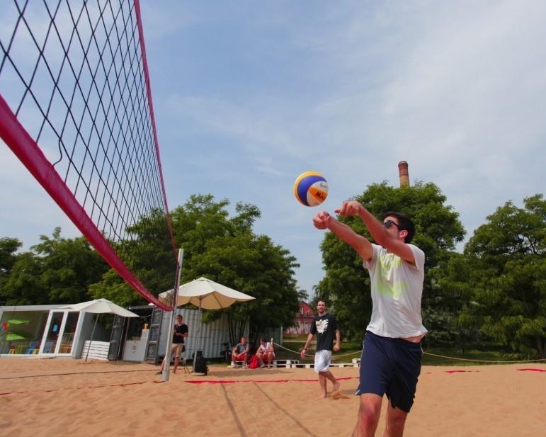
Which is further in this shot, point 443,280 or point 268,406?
point 443,280

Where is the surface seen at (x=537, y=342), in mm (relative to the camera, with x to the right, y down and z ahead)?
(9578, 4489, 12927)

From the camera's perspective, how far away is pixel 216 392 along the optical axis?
5.51m

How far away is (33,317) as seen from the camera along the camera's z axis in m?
18.1

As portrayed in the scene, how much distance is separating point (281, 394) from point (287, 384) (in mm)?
990

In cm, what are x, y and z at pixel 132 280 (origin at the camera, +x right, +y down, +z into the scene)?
(-161, 71, 405)

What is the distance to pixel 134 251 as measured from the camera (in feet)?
18.6

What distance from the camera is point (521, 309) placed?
13.1m

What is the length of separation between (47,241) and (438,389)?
29.7 m

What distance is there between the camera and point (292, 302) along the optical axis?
1755 cm

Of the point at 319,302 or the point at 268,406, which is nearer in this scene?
the point at 268,406

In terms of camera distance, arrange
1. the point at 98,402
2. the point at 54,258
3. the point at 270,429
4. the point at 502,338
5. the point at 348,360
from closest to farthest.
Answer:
the point at 270,429
the point at 98,402
the point at 502,338
the point at 348,360
the point at 54,258

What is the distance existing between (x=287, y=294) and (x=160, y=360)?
7.14 metres

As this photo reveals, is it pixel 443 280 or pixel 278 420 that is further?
pixel 443 280

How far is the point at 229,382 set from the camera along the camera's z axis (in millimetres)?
6791

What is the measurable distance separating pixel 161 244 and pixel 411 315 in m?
5.61

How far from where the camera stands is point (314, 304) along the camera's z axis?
45.2 metres

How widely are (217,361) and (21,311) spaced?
1136 centimetres

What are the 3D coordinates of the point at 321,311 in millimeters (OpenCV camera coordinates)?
(776, 1500, 5755)

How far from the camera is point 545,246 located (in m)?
13.7

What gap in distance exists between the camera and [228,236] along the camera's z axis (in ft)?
60.2

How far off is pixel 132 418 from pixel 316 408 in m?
2.19

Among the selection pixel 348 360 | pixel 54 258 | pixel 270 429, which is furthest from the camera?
pixel 54 258
